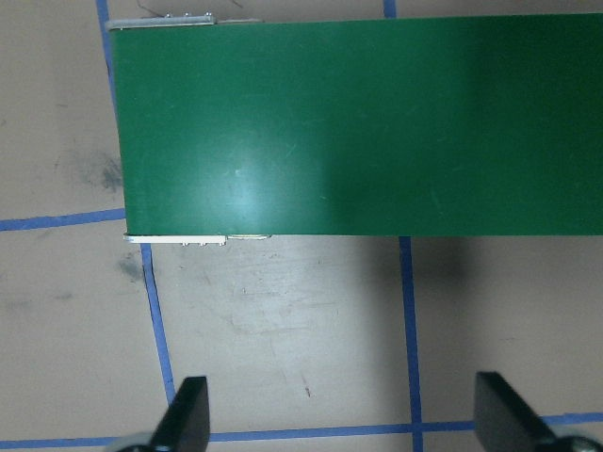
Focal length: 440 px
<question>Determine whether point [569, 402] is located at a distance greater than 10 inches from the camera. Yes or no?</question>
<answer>yes</answer>
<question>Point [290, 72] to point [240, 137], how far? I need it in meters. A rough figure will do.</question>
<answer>Approximately 0.06 meters.</answer>
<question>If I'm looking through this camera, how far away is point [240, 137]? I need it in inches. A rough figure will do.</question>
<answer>Around 13 inches.</answer>
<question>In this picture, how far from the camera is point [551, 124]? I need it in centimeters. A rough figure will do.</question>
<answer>Somewhere near 31 centimeters.</answer>
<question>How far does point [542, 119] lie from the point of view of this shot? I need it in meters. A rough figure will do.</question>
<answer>0.31 meters.</answer>
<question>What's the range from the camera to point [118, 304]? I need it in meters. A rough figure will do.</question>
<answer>Somewhere near 0.43 meters.</answer>
